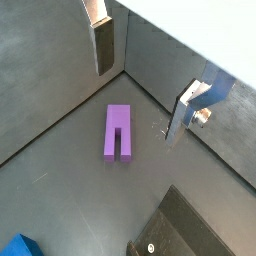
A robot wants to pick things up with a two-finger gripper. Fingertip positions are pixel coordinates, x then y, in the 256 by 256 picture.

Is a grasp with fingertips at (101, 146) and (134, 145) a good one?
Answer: Yes

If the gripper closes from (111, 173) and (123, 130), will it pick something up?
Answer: No

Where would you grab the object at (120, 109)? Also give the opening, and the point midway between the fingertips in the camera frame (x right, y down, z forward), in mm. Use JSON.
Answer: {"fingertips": [[101, 133], [135, 134]], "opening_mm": 73, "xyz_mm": [-14, 8, 342]}

